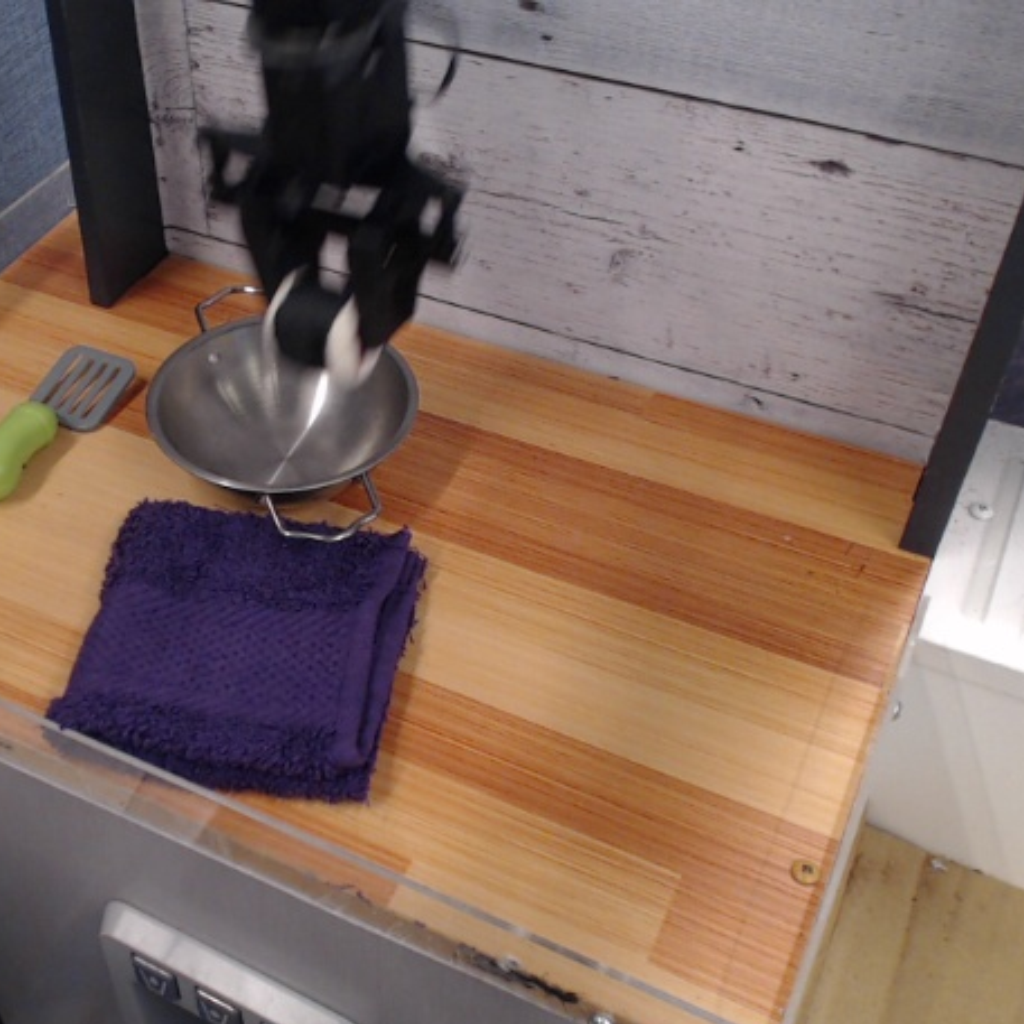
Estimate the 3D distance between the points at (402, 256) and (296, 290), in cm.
5.7
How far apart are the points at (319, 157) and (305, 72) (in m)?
0.028
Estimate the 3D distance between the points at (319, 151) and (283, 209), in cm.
3.9
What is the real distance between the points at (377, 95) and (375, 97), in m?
0.001
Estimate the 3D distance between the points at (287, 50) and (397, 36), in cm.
4.6
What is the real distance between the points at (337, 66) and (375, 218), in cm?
5.3
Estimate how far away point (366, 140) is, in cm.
43.9
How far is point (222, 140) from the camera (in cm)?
46.4
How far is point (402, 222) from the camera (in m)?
0.443
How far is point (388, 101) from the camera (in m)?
0.443
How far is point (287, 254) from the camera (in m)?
0.481
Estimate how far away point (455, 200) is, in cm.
42.5
